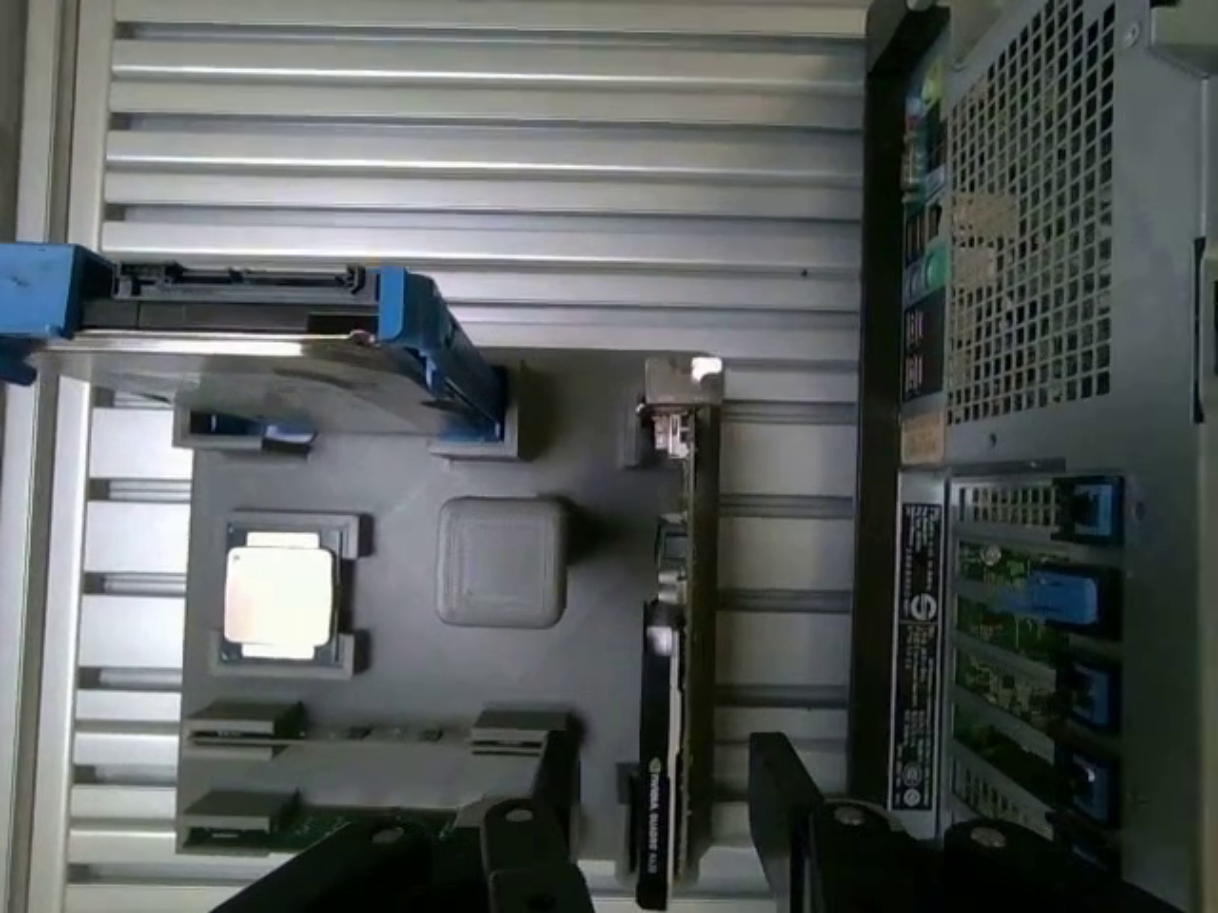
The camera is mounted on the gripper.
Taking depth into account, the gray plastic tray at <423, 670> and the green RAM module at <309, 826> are 7.3 cm apart.
